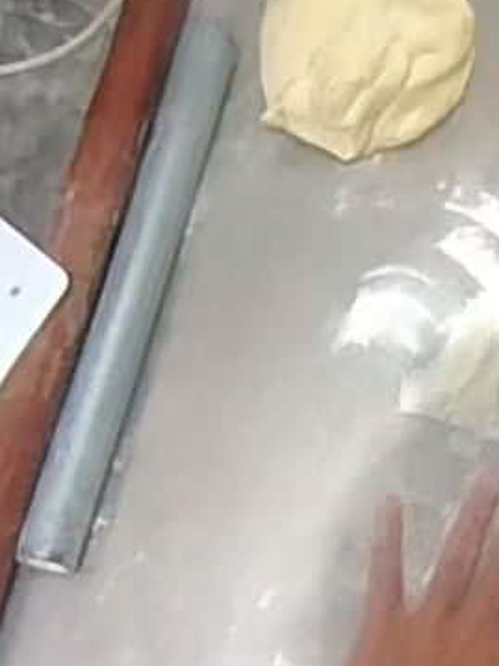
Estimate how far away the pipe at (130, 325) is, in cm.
51.8
